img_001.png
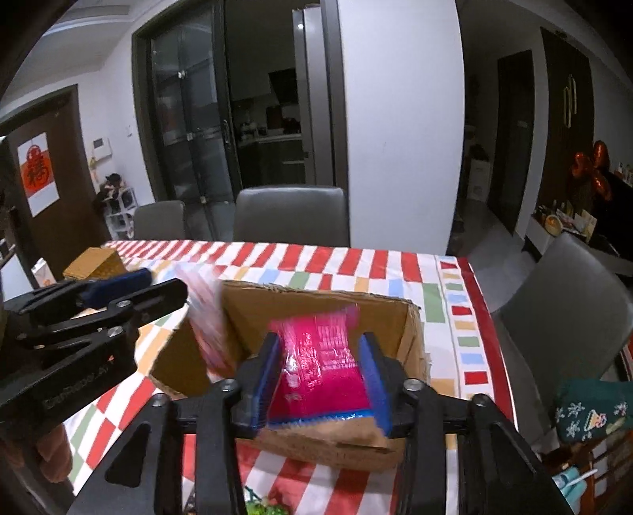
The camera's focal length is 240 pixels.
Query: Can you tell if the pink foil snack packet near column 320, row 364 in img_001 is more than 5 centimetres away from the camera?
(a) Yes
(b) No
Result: a
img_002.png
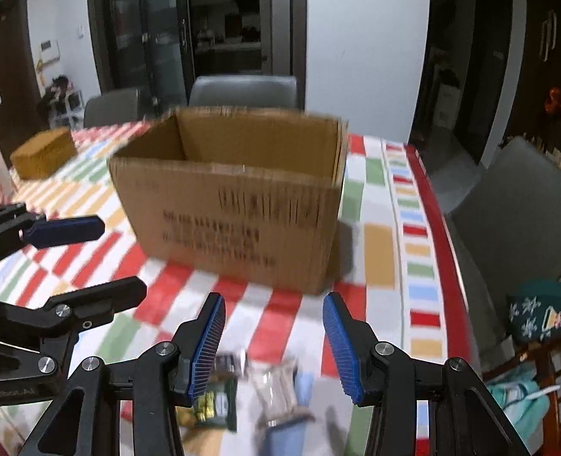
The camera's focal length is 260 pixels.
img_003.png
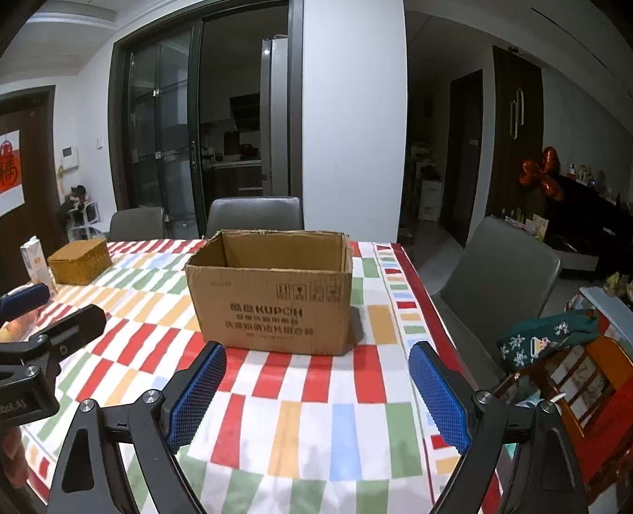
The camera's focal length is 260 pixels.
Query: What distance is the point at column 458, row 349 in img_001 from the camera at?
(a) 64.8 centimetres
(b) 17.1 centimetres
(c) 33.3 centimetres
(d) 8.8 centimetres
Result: c
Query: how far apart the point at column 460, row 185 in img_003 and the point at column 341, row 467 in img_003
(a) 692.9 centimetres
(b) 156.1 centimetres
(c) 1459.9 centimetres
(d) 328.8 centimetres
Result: d
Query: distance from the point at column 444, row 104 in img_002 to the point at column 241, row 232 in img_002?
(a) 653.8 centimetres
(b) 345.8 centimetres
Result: b
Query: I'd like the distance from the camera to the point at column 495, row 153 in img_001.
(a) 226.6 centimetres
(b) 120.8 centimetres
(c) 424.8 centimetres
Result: a
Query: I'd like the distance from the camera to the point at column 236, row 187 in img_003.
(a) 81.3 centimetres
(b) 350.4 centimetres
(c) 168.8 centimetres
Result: b
